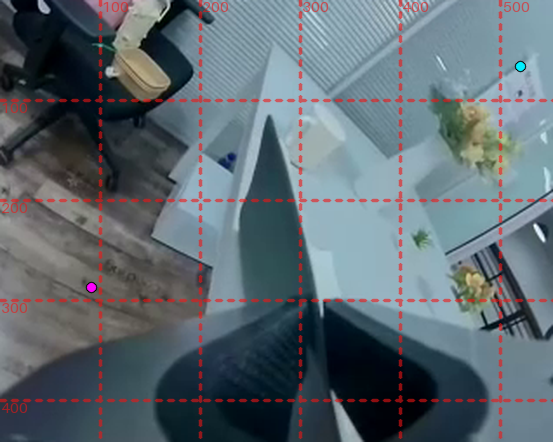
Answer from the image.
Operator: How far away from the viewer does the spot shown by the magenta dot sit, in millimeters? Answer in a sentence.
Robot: The depth is 770 mm.
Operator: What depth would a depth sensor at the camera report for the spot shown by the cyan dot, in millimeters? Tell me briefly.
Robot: Somewhere near 833 mm.
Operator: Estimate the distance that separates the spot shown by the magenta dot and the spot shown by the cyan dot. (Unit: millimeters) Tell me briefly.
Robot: Around 2066 mm, point to point.
